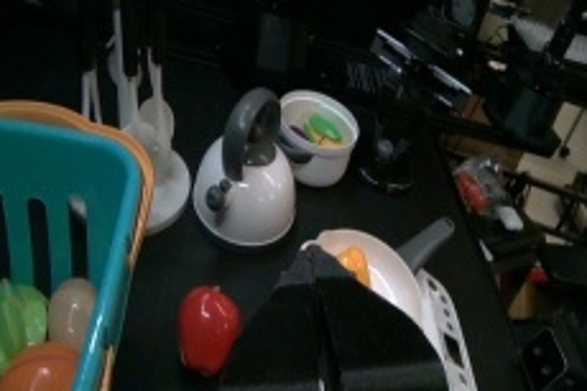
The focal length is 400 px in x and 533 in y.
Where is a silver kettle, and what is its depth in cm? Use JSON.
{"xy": [243, 195], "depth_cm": 41.5}
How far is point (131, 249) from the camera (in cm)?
24.7
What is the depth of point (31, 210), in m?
0.32
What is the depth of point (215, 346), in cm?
31.8
